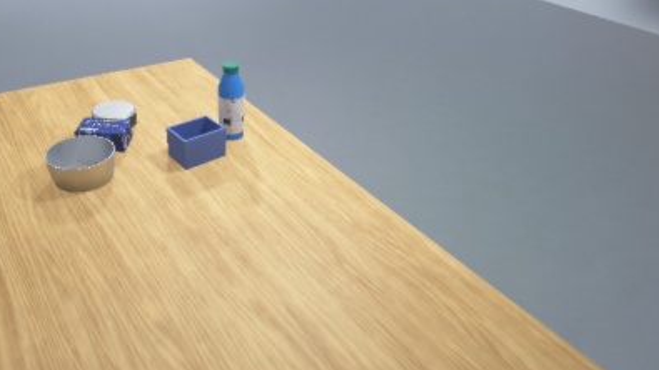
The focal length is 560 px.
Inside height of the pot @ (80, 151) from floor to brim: 0.05 meters
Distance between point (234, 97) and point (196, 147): 0.13 meters
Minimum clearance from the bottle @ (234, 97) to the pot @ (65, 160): 0.21 meters
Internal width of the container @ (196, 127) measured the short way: 0.06 meters
